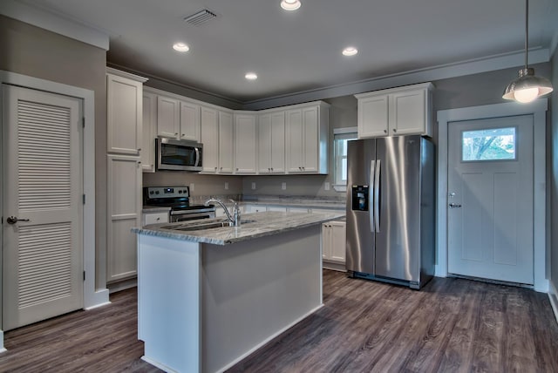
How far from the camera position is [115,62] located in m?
3.91

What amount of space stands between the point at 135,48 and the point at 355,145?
2777mm

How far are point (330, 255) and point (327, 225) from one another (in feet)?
1.41

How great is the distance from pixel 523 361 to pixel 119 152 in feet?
12.8

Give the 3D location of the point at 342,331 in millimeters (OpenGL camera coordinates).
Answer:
(517, -1186, -2621)

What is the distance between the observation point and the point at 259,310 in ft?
7.73

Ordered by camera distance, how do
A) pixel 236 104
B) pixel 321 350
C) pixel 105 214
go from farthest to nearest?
pixel 236 104 → pixel 105 214 → pixel 321 350

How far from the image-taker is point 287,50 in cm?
356

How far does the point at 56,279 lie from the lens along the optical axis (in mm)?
2863

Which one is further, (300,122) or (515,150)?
(300,122)

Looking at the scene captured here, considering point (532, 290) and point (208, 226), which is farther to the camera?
point (532, 290)

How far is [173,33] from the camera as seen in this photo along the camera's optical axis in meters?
3.15

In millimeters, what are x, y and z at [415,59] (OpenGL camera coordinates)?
(1638, 1523, -3850)

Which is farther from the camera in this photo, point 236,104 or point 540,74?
point 236,104

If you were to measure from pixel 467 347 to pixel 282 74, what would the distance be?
3657 millimetres

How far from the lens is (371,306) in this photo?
317 centimetres

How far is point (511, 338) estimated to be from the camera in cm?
250

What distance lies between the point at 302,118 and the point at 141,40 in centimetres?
247

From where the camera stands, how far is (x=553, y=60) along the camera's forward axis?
10.9ft

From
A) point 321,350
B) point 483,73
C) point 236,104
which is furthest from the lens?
point 236,104

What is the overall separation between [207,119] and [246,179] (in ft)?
4.88

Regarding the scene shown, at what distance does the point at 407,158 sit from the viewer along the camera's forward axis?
3666 mm

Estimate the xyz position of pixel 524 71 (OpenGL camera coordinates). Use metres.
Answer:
(1.59, 0.75, -2.08)
